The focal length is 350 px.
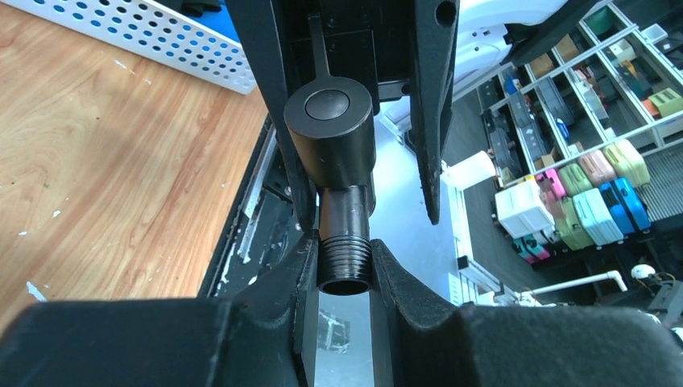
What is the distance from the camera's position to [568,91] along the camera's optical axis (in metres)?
4.442

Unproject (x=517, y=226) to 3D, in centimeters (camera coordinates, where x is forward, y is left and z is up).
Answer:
(371.6, -182.3, -32.1)

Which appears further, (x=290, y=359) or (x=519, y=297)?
(x=519, y=297)

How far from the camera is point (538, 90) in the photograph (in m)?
4.654

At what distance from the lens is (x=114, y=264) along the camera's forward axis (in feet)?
1.000

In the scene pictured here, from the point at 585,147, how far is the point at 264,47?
4.883 m

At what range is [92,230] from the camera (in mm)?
303

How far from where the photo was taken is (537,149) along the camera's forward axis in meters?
4.332

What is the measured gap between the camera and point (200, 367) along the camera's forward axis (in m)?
0.031

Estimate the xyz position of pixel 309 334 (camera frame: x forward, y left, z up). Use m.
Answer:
(0.086, 0.009, -0.034)

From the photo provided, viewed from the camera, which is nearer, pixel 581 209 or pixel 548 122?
pixel 581 209

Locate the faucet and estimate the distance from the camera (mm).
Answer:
[330,137], 109 mm

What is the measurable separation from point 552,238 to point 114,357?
4.405 m

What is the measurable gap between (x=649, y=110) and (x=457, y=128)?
6.669ft

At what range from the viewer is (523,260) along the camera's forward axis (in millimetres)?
3966

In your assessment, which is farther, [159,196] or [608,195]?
[608,195]

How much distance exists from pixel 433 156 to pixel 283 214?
1.178 ft

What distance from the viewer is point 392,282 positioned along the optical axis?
0.091 metres
